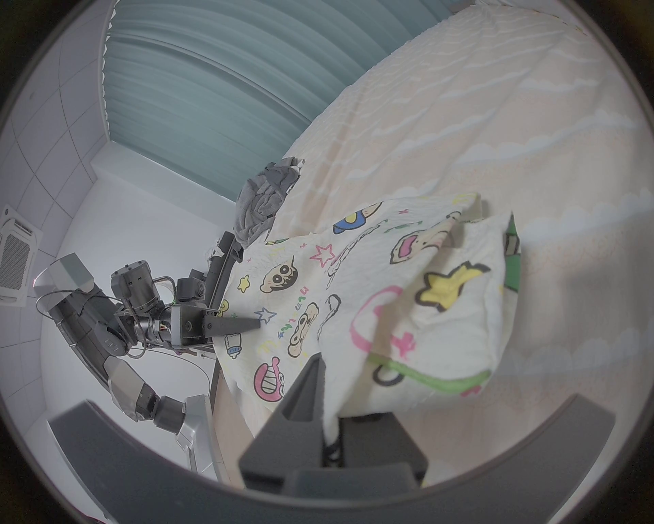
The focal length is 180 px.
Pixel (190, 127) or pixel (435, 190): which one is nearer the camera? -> pixel (435, 190)
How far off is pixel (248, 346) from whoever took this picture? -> 192 mm
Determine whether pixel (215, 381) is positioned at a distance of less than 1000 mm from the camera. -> no
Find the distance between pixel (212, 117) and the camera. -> 1122 mm
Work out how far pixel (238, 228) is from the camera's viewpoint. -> 571 mm
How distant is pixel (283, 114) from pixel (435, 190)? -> 1594 mm
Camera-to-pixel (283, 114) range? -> 1149 mm
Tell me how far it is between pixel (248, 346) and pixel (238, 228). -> 488 mm
